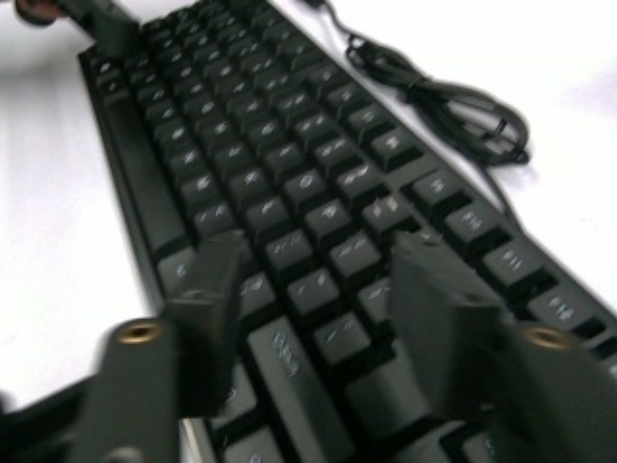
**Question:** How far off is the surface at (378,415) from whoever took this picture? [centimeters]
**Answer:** 11.8

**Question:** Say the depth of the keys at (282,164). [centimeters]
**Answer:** 17.7

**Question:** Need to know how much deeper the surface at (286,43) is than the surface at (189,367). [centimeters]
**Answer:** 15.9

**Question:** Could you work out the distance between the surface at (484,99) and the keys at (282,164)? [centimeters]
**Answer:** 10.2

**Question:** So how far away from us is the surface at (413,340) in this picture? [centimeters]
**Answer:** 8.6

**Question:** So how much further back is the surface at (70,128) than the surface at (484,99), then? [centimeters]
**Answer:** 4.1

